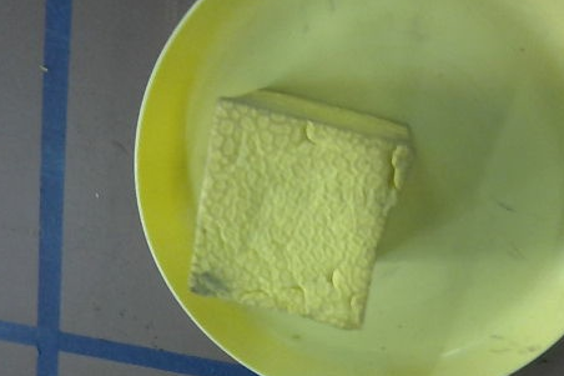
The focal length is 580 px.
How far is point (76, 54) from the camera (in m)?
0.222
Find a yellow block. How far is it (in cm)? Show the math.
Location: (298, 209)
Edge pixels: (201, 185), (383, 228)
Apparent span = √((383 - 201)² + (228 - 185)²) = 187 px
Actual span ≈ 5.5 cm
Depth = focal length × actual span / apparent span = 580 × 5.5 / 187 = 17.1 cm
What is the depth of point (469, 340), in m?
0.243
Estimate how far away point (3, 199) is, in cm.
24.1
